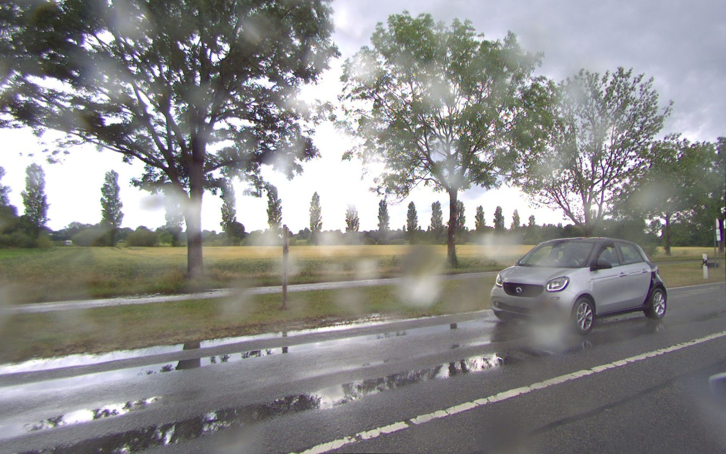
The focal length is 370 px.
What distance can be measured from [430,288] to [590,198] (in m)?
20.5

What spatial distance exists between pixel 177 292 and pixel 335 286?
4648 millimetres

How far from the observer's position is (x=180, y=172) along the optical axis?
558 inches

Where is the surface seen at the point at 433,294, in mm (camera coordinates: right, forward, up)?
(1855, 10172, -1713)

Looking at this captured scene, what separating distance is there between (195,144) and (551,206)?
28.0 m

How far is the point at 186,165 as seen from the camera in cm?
1343

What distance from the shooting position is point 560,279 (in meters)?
6.46

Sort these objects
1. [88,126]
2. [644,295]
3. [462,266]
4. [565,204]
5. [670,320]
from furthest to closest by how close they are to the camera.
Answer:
[565,204] > [462,266] > [88,126] > [670,320] > [644,295]

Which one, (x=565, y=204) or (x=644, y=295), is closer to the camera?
(x=644, y=295)

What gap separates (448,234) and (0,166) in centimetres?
4455

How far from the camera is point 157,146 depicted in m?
12.9

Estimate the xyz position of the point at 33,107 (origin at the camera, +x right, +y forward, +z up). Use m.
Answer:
(-10.71, 11.98, 3.78)

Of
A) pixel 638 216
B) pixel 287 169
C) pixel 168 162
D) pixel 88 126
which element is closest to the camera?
pixel 88 126

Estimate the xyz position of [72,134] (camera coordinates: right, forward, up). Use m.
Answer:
(-10.48, 13.30, 3.26)

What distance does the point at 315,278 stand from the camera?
14.8 m

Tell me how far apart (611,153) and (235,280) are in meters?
26.0

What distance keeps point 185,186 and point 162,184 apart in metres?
0.86

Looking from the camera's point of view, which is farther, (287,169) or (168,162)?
(287,169)

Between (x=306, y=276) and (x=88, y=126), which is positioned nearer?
(x=88, y=126)

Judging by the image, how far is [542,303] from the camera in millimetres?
6652

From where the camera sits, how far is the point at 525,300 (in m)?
6.82

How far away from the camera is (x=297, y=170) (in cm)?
1522

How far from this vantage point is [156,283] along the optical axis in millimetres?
11956
